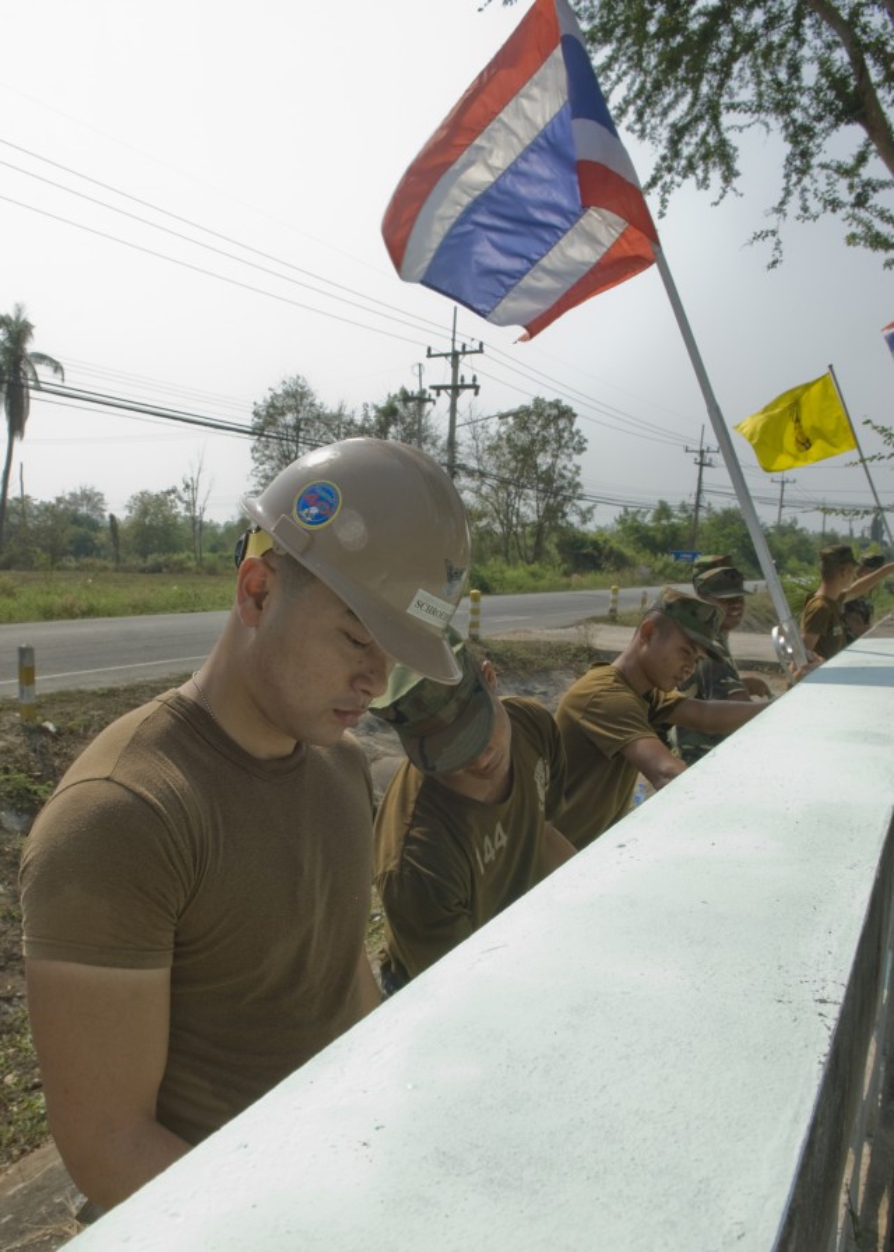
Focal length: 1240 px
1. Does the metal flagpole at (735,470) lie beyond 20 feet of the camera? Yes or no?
no
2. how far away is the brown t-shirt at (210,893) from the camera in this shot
roughly 3.8 feet
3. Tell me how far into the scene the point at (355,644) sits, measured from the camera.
roughly 4.1 feet
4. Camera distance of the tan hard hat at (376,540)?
roughly 4.1 feet
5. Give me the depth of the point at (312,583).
roughly 4.1 feet
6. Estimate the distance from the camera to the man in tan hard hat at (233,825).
roughly 3.9 feet
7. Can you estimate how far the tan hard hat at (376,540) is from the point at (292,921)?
roughly 1.3 feet
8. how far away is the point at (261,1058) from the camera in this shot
roughly 4.0 feet
